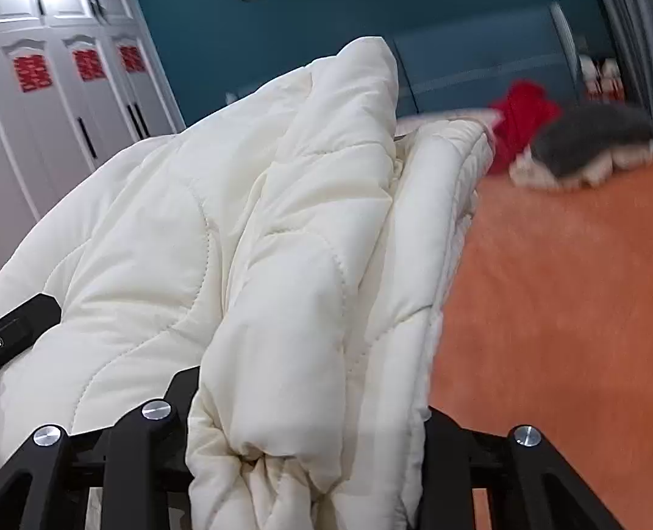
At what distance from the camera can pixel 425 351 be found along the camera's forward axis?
86 millimetres

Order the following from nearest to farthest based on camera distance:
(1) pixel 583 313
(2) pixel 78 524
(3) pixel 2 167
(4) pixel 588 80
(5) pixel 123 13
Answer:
(2) pixel 78 524 → (1) pixel 583 313 → (3) pixel 2 167 → (4) pixel 588 80 → (5) pixel 123 13

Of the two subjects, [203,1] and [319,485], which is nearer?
[319,485]

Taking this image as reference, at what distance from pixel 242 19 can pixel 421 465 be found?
228.7 cm

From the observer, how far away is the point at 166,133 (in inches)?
79.02

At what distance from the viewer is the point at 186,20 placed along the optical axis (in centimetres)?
182.1

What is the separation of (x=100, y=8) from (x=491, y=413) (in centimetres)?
247.0

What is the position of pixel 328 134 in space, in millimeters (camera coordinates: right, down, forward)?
(1, -45, 124)

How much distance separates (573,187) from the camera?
3.148 ft

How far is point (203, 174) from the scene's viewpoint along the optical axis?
0.514 feet

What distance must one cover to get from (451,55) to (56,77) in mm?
1906

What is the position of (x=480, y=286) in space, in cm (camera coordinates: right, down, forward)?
(32.5, 4.7, 74.3)

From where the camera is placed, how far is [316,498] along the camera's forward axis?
7.0 cm

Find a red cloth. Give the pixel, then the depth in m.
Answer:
(525, 115), 1.237 m

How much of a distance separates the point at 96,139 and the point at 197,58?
0.864m

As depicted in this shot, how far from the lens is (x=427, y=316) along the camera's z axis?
0.090 metres

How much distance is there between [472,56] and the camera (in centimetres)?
154.4

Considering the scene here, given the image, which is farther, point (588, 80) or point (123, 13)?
point (123, 13)
